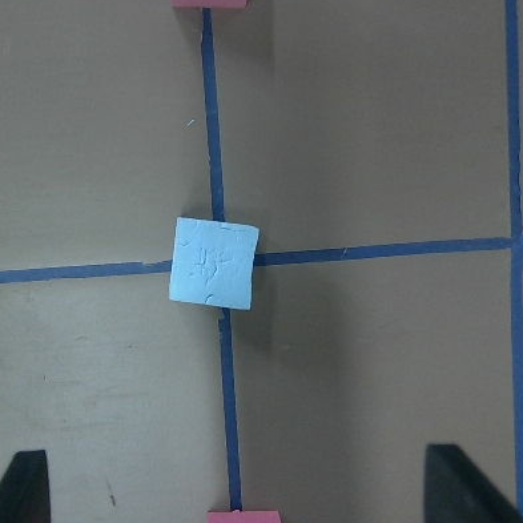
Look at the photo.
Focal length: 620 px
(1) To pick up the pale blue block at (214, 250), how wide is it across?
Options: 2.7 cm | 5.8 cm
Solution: 5.8 cm
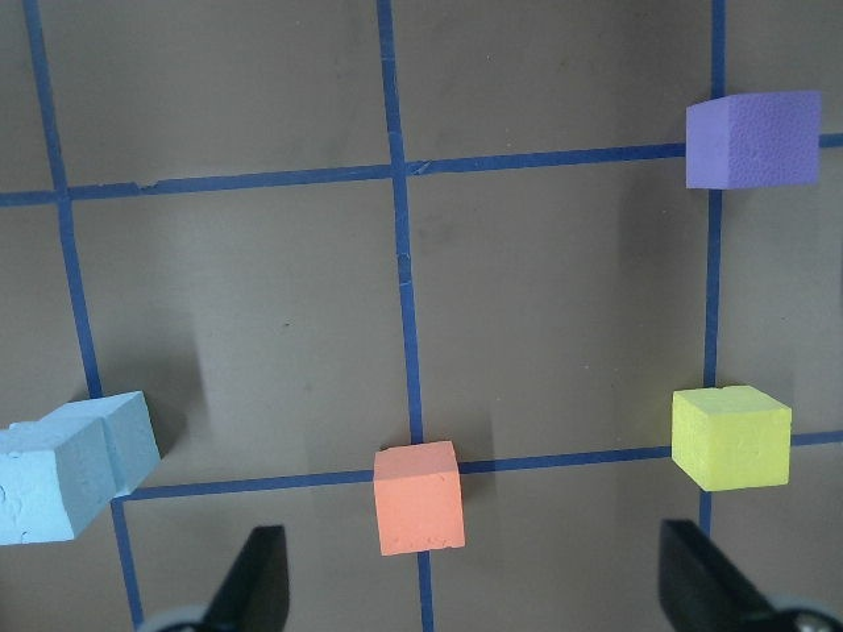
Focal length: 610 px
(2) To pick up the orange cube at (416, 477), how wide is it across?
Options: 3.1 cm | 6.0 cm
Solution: 6.0 cm
